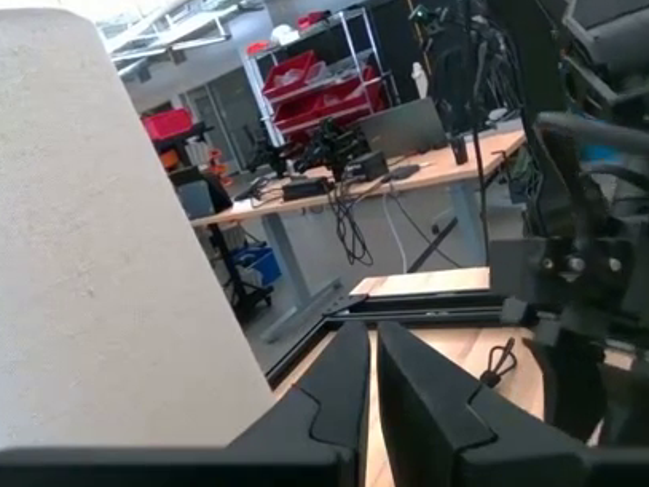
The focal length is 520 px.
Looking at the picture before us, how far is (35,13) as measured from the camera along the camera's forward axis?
22.7 centimetres

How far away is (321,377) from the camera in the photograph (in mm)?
77

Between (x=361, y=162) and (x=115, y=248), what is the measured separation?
196.7 cm

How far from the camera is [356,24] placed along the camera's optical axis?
4483mm

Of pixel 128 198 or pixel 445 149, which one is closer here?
pixel 128 198

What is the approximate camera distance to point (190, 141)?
322.3 cm

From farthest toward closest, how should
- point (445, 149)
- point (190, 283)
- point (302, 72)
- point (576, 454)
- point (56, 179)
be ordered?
point (302, 72), point (445, 149), point (190, 283), point (56, 179), point (576, 454)

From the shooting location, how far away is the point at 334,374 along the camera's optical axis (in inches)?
3.09

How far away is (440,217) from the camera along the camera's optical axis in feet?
11.30

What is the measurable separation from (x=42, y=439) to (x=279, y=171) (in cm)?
297.4

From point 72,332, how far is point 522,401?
44.0 centimetres

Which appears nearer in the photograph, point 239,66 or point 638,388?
point 638,388

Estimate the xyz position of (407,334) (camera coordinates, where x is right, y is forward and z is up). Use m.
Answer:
(0.016, 0.098, -0.017)

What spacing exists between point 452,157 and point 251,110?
128.43 inches

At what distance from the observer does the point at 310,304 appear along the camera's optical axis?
326.9 cm

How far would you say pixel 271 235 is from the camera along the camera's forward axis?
3089mm

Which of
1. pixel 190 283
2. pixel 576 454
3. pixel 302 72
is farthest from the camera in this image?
pixel 302 72

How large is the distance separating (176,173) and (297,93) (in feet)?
5.68

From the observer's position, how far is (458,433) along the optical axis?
62mm

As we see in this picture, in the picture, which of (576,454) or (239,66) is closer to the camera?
(576,454)

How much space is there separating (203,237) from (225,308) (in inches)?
120.04

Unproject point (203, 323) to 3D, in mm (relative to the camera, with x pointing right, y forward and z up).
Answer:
(-63, 266, -41)

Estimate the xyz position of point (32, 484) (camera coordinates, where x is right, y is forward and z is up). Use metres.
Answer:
(-0.020, 0.035, -0.017)
